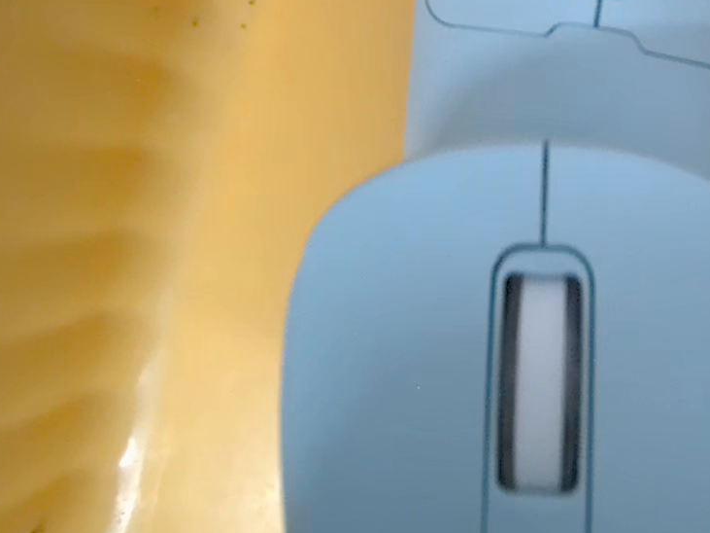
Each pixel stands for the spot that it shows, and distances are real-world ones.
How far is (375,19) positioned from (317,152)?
2.6cm

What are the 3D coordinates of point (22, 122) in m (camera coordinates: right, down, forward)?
(-0.046, -0.021, 0.114)

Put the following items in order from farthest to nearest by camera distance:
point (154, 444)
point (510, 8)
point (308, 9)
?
point (154, 444)
point (308, 9)
point (510, 8)

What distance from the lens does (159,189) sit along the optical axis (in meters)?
0.14

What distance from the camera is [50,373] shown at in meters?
0.14

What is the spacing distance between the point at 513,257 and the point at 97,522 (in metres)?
0.12

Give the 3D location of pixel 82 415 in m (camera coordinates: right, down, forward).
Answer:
(-0.048, 0.025, 0.150)

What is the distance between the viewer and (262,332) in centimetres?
14.3

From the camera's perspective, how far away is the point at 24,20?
108 mm

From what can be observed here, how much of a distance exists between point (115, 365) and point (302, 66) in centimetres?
6.6

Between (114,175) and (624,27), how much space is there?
93 millimetres

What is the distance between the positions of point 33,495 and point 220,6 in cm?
8.9

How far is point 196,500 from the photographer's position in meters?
0.15

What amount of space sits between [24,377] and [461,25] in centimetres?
9.3

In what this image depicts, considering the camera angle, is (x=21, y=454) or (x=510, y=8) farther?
(x=21, y=454)

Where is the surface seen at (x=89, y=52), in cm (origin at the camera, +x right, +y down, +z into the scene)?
(-4.0, -3.3, 11.9)

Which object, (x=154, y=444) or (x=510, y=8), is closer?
(x=510, y=8)

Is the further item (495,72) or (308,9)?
(308,9)

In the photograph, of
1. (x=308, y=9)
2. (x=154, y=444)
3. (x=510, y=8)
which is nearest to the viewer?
(x=510, y=8)

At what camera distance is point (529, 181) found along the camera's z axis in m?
0.06

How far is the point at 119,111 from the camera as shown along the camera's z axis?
0.13 m

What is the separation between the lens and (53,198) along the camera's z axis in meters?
0.12

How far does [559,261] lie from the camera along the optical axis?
65mm
